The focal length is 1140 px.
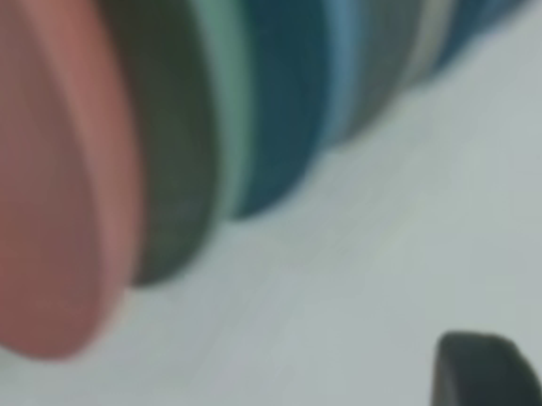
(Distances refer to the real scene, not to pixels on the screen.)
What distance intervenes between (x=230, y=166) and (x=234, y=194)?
0.020 meters

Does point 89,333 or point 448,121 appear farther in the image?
point 448,121

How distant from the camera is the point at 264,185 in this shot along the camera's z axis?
0.310 m

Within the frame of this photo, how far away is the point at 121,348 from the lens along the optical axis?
474 millimetres

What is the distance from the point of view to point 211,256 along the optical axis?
49.8 centimetres

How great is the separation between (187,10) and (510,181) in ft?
1.224

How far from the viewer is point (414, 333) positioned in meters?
0.561

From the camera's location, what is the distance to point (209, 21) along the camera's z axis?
0.251 m

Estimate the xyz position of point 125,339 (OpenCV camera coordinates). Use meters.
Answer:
(-0.060, 0.057, 0.474)

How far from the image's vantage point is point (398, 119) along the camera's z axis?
21.75 inches

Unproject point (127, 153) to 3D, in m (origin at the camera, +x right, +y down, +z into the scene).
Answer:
(-0.033, -0.011, 0.258)

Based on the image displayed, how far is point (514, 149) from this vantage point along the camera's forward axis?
595 millimetres

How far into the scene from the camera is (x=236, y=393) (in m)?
0.505

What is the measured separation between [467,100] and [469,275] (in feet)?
0.284

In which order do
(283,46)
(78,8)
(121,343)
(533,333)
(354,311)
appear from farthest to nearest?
(533,333) → (354,311) → (121,343) → (283,46) → (78,8)

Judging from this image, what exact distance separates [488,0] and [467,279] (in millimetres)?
267

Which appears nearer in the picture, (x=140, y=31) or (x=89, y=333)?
(x=140, y=31)

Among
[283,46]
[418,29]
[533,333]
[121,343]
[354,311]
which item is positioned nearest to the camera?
[283,46]

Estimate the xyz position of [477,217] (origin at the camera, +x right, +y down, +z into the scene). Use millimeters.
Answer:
(102, 7, 582)

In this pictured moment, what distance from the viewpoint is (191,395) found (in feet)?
1.616

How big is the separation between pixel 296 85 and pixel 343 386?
0.281 metres

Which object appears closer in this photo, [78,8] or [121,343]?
[78,8]

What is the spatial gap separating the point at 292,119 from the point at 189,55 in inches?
1.71
